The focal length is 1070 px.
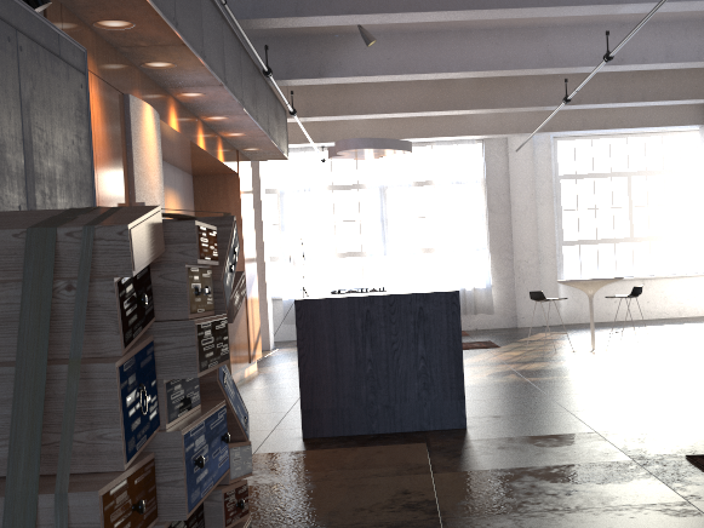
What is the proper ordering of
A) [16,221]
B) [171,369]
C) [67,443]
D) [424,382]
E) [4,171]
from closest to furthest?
[67,443], [16,221], [171,369], [4,171], [424,382]

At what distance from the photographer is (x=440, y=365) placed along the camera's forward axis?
741 centimetres

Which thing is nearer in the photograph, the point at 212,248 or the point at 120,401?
the point at 120,401

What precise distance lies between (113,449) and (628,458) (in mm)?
3962

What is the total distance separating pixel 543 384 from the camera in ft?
32.6

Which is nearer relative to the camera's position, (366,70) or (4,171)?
(4,171)

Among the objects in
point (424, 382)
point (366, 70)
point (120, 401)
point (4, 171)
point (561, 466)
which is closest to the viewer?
point (120, 401)

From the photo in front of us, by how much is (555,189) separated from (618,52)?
872cm

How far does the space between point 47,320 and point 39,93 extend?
6.75 ft

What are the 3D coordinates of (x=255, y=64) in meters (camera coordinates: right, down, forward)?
(-0.97, -2.02, 11.12)

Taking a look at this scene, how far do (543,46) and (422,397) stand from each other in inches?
257

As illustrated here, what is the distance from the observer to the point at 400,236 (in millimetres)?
21128

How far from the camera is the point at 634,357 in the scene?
1225 centimetres

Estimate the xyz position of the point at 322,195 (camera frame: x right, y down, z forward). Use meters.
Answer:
(-0.55, -1.33, 21.22)

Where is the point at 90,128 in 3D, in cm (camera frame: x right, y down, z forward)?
(-114, -59, 488)

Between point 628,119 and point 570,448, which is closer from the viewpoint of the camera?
point 570,448

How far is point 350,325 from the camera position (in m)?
7.44

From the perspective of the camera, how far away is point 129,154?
7606 millimetres

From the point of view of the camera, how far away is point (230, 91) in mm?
9262

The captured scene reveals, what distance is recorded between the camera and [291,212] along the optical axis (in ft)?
69.7

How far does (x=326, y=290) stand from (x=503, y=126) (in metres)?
4.99

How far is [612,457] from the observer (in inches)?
230

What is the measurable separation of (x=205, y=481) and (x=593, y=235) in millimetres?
19039
